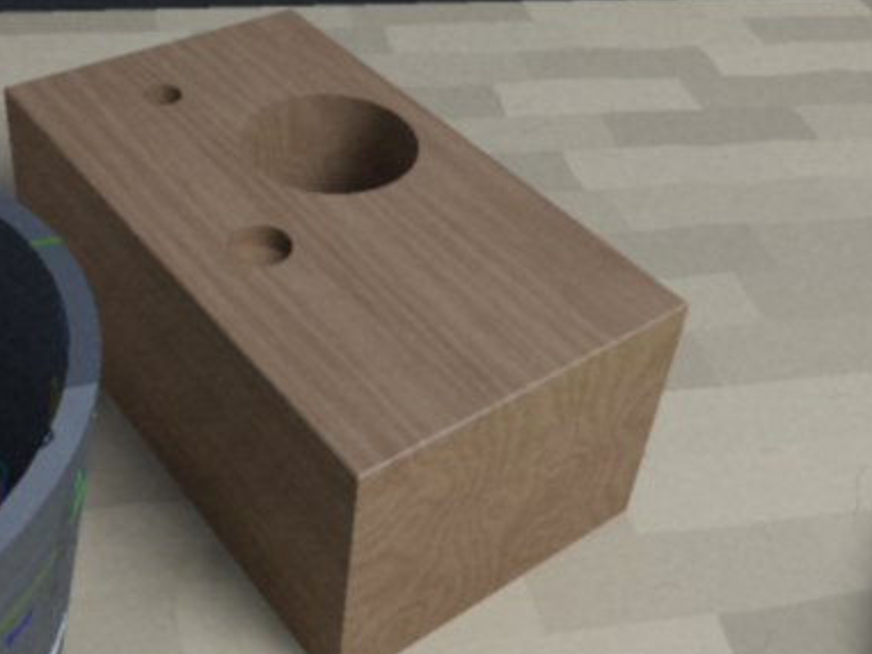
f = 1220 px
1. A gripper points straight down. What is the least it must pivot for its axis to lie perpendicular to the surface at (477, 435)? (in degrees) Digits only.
90
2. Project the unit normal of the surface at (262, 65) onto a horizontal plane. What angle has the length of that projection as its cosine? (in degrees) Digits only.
90
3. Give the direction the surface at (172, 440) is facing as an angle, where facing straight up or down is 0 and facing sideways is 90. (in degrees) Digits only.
90
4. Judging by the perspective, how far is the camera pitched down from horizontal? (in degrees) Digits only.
42
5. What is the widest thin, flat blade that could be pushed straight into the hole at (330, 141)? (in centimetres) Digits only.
4
